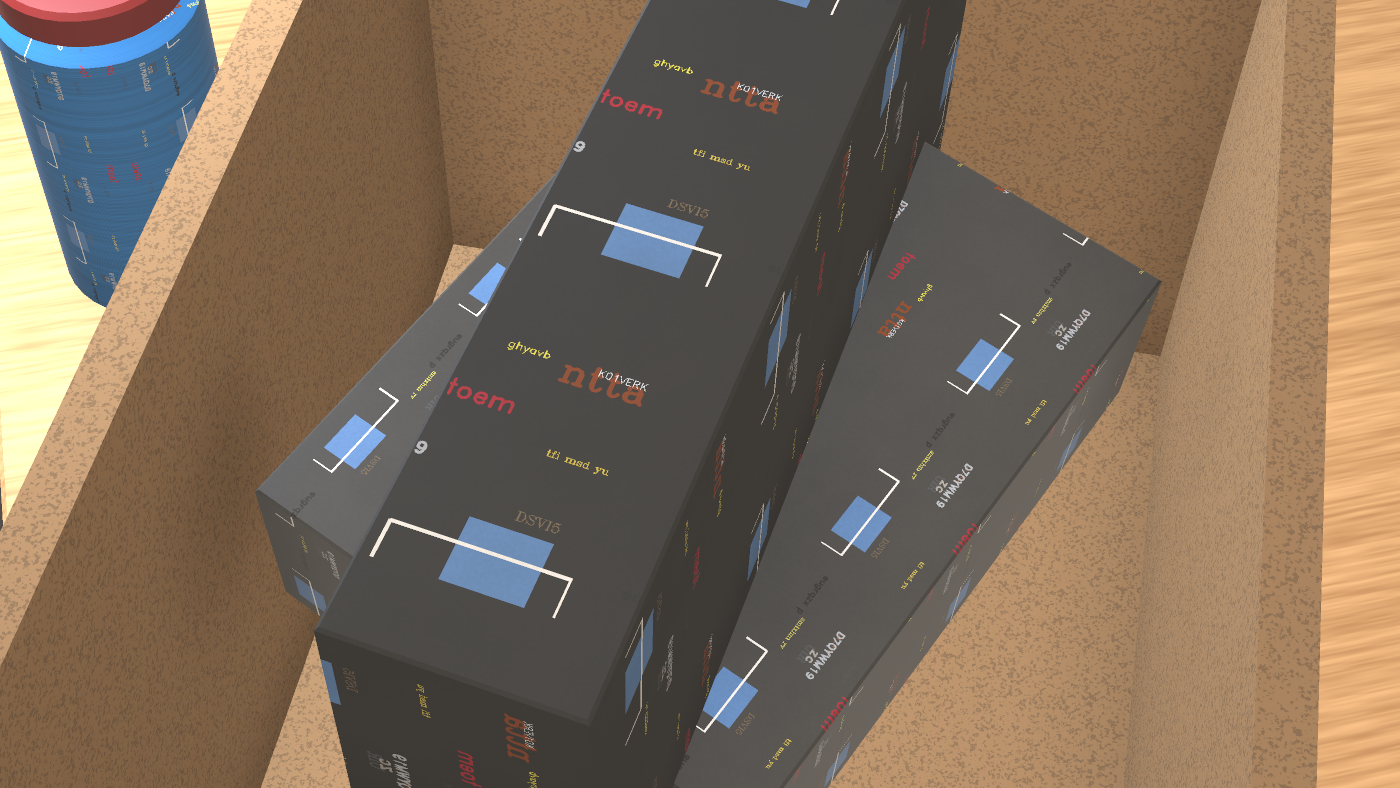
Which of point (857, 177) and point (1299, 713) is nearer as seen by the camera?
point (1299, 713)

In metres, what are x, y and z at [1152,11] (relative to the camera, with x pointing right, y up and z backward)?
(0.143, 0.121, -0.706)

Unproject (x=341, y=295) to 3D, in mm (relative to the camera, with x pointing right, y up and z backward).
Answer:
(-115, 32, -715)

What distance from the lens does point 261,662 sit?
2.272 ft

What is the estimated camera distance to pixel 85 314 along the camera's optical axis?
840 mm

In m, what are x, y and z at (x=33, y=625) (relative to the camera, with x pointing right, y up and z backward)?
(-0.151, -0.053, -0.506)

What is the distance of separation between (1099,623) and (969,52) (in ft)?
0.650

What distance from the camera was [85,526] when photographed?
0.527 meters

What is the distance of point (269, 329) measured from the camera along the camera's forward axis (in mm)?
645

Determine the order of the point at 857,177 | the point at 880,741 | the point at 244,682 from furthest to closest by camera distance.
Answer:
the point at 880,741 → the point at 244,682 → the point at 857,177

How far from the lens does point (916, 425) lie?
0.606 m

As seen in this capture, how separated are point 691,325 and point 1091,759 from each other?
31.6 centimetres

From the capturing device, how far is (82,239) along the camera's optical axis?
806mm

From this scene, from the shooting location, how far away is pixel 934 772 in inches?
28.45

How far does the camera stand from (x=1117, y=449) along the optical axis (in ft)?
2.642

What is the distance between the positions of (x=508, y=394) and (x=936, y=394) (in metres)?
0.183

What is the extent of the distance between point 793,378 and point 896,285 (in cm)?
9.8

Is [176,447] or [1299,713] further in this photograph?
[176,447]

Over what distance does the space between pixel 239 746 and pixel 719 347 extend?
0.936 feet

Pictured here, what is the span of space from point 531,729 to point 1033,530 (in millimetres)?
384

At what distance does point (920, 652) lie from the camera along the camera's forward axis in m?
0.630

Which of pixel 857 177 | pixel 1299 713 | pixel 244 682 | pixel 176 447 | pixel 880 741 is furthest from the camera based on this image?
pixel 880 741

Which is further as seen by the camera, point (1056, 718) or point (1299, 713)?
point (1056, 718)
